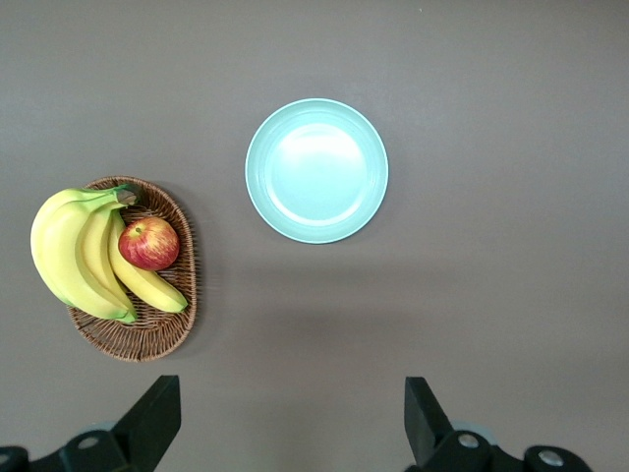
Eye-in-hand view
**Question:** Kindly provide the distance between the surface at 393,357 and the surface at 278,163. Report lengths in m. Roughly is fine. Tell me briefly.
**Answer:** As the crow flies, the surface at 393,357 to the surface at 278,163 is 0.34 m.

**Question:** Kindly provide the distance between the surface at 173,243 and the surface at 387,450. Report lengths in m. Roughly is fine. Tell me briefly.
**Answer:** As the crow flies, the surface at 173,243 to the surface at 387,450 is 0.46 m.

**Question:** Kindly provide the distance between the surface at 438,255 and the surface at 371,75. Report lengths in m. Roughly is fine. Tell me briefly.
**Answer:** As the crow flies, the surface at 438,255 to the surface at 371,75 is 0.27 m.

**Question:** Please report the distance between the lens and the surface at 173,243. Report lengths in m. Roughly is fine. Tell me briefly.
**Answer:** Seen from the camera, the surface at 173,243 lies at a depth of 0.53 m.

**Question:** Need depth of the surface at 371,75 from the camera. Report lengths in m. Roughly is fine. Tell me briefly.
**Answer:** The z-distance from the camera to the surface at 371,75 is 0.52 m.

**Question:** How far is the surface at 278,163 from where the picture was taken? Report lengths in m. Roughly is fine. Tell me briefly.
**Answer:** Measured from the camera, the surface at 278,163 is 0.54 m away.

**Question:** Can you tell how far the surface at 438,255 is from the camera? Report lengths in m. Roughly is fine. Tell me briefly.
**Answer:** The z-distance from the camera to the surface at 438,255 is 0.55 m.

